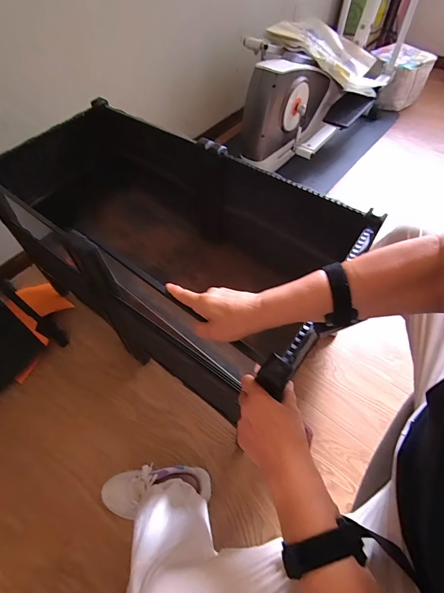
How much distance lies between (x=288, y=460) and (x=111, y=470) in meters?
0.648

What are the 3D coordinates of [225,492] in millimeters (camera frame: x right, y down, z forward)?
(6, 473, 793)

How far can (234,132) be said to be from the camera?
1819 millimetres

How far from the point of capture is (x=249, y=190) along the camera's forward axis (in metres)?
0.716

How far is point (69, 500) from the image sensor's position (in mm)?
773

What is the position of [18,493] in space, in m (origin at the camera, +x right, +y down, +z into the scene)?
(-0.500, 0.481, 0.777)

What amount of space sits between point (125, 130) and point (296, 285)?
70.2 cm

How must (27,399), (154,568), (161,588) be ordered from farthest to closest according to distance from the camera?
(27,399), (154,568), (161,588)

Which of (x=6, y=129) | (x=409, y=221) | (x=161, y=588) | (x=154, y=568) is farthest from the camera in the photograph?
(x=409, y=221)

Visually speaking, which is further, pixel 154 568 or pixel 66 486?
pixel 66 486

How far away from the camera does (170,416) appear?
0.898 m

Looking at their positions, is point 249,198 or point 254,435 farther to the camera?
point 249,198

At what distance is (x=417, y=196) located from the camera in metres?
1.669

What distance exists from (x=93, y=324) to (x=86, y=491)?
0.486m

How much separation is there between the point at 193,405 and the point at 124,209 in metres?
0.618

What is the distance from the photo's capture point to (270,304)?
392 mm

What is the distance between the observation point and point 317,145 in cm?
145.8

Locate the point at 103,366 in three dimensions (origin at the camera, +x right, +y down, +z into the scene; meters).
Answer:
(-0.364, 0.213, 0.974)

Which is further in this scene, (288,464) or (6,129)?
(6,129)

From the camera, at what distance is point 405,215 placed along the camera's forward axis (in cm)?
169.4

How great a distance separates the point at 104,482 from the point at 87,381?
0.885 feet

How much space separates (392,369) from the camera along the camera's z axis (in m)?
0.983

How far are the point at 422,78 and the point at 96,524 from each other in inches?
103.62
